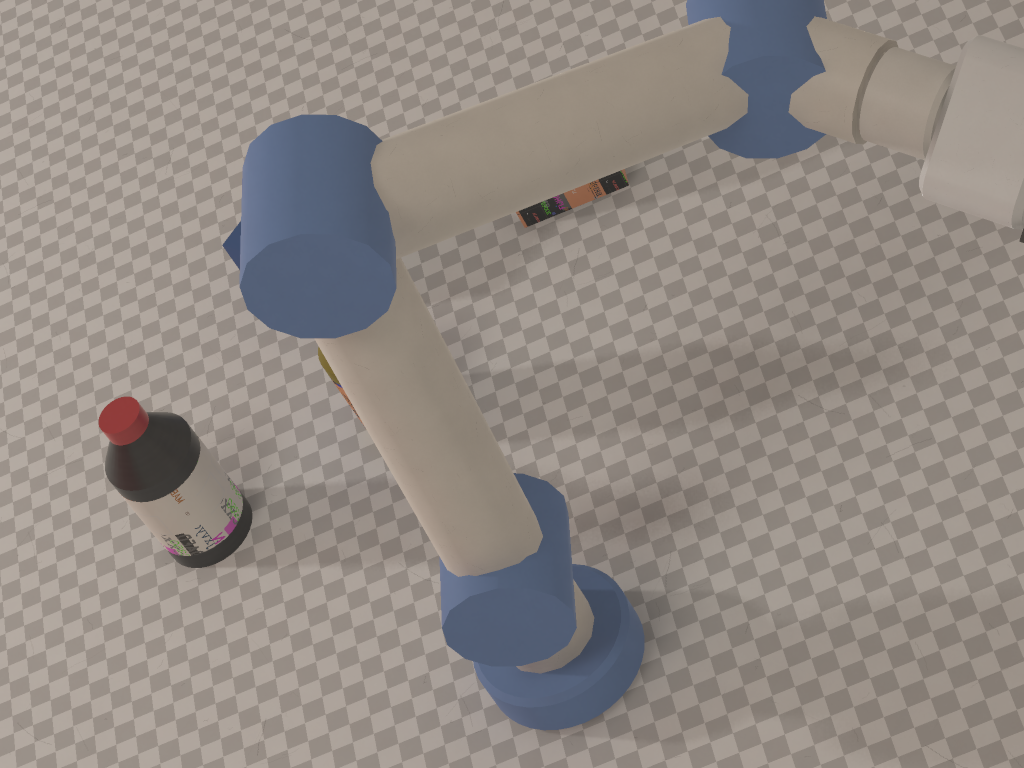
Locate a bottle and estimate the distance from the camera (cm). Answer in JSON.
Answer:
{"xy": [174, 483], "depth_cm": 184.5}

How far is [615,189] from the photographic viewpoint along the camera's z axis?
1.975 metres

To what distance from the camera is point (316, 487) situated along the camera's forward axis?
191.3 centimetres

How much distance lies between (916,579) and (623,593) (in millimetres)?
177

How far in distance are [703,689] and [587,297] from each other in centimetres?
34.3

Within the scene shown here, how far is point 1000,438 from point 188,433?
52.8 cm

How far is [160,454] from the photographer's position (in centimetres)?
183.8

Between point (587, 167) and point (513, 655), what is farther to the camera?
point (513, 655)

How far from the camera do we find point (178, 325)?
6.777ft

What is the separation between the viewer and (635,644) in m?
1.707

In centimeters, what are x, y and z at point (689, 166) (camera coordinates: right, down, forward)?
(12.4, -15.1, 196.5)

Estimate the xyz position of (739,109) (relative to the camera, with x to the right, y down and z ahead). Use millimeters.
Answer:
(124, -150, 1539)

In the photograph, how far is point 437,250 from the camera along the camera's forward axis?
2010 mm

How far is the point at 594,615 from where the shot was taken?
1710 mm

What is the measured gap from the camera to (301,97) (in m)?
2.171

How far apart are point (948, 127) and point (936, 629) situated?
12.51 inches

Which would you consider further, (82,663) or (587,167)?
(82,663)

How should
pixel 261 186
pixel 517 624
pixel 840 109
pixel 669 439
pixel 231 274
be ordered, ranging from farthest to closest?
pixel 231 274, pixel 669 439, pixel 517 624, pixel 840 109, pixel 261 186
